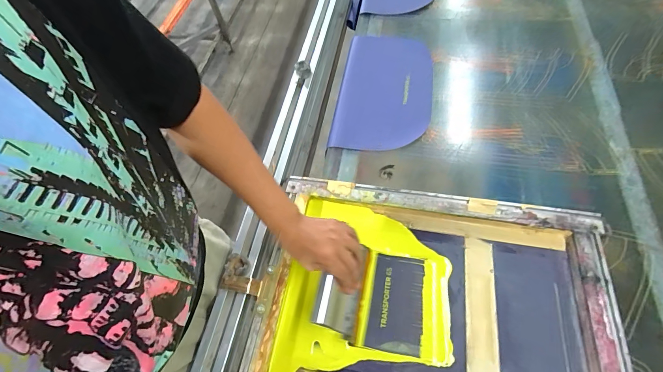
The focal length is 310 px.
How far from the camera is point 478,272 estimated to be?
0.539 metres

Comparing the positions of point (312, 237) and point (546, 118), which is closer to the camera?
point (312, 237)

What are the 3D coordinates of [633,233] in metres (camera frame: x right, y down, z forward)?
(0.534, 0.084, 0.549)

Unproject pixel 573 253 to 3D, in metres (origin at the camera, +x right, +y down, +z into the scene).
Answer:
(0.409, 0.114, 0.525)

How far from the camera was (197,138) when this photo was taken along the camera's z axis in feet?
1.327

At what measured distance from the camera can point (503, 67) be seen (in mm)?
778

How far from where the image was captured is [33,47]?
0.192 meters

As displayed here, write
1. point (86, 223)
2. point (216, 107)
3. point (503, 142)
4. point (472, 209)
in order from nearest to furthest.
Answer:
1. point (86, 223)
2. point (216, 107)
3. point (472, 209)
4. point (503, 142)

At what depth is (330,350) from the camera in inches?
19.73

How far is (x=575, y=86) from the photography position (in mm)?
713

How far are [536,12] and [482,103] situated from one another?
389 millimetres

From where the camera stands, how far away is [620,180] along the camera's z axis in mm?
599

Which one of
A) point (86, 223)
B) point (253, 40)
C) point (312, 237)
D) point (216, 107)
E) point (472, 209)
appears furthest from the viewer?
point (253, 40)

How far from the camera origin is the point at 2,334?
0.616 feet

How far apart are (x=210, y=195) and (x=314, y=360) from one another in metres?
1.260

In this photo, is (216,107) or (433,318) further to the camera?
(433,318)

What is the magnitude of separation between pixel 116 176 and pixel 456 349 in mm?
515

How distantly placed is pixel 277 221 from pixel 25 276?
0.281 meters

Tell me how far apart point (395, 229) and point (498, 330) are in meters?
0.228

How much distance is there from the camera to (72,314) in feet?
0.811

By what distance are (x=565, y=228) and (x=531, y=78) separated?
1.264ft

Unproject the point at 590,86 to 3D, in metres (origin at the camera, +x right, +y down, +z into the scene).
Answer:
(0.596, -0.230, 0.715)
